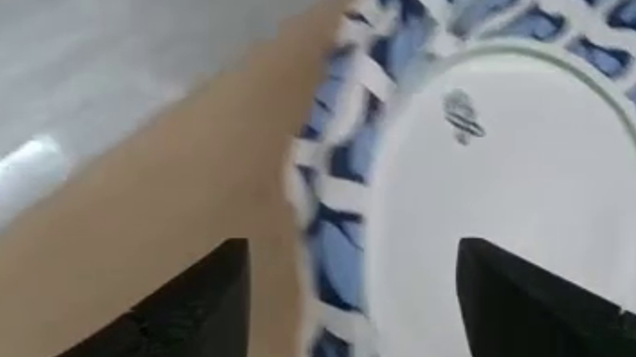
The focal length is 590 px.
(1) Depth of the surface at (224, 195) from the viewer? Round it.
Solution: approximately 7 inches
(2) Where along the depth axis is the surface at (13, 265), counting from the camera? Round it.
Solution: approximately 6 inches
(3) Which one is farther, camera-wise: the surface at (290, 146) or the surface at (350, 101)?
Solution: the surface at (290, 146)
(4) I need to know which of the surface at (552, 85) and the surface at (507, 354) is farther from the camera.
Solution: the surface at (552, 85)
